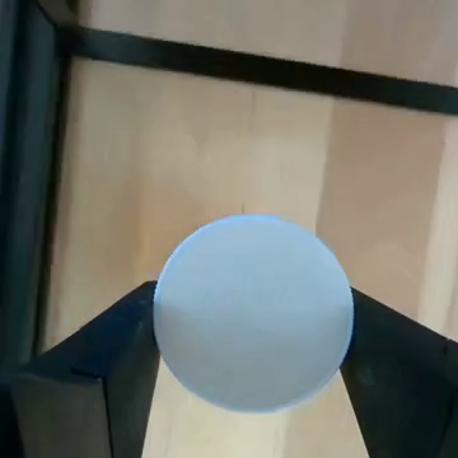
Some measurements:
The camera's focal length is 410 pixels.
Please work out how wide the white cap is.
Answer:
43 millimetres
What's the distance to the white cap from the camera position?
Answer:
93 millimetres
